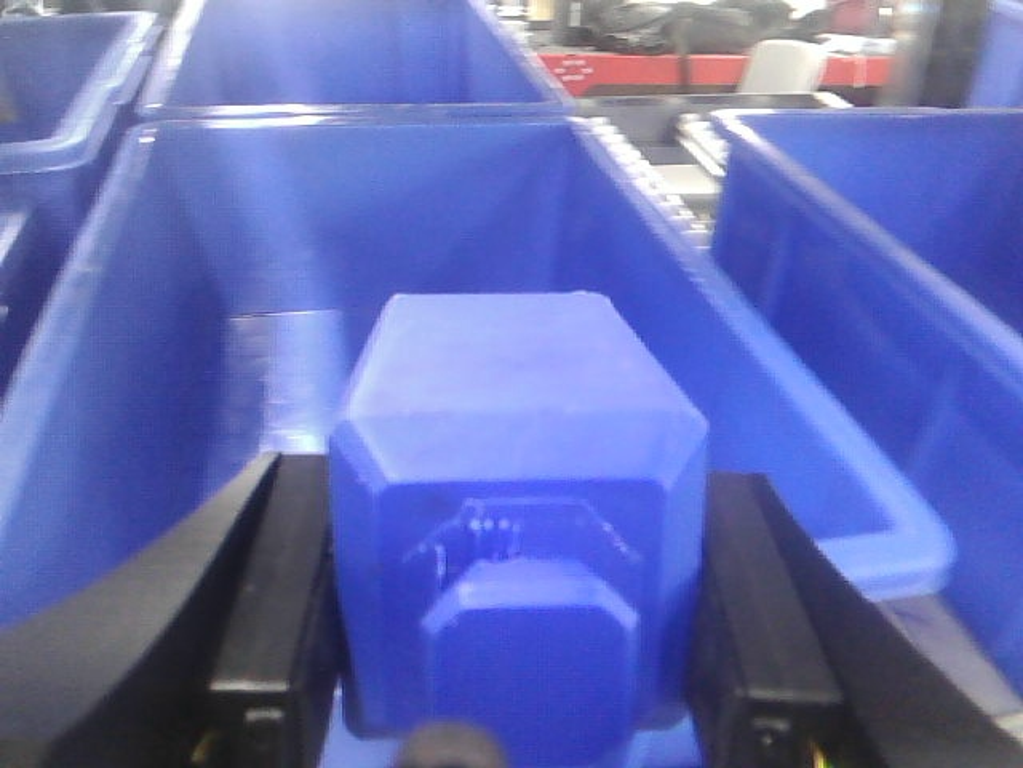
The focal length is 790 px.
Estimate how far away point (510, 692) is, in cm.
8.7
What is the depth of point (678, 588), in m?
0.09
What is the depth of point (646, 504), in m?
0.08
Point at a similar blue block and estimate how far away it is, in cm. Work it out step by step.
Pixel: (520, 452)
Edge pixels: (334, 529), (700, 529)
Span in the image = 700 - 334 = 366 px
Real span: about 4.1 cm
Distance from the camera = focal length * real span / span in the image = 790 * 4.1 / 366 = 8.8 cm
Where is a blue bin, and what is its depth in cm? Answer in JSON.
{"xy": [235, 56], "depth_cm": 97.9}
